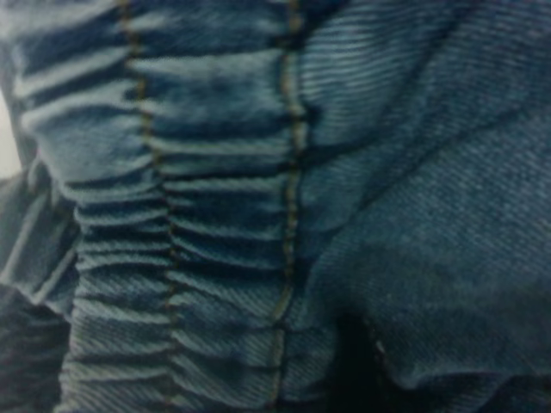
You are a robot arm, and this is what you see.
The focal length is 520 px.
is pixel 347,390 behind pixel 545,328 depth-wise
=> No
is pixel 372,397 behind pixel 542,389 depth-wise
=> No
How far does pixel 352,324 lie from the point of view of this shot in cm?
=> 11.8 cm.
Determine the distance from pixel 352,324 to pixel 542,389. Measure in cm.
=> It's about 4.8 cm.
Please estimate how far pixel 347,390 lies from pixel 372,397. Measure in cm.
=> Estimated: 0.5 cm.
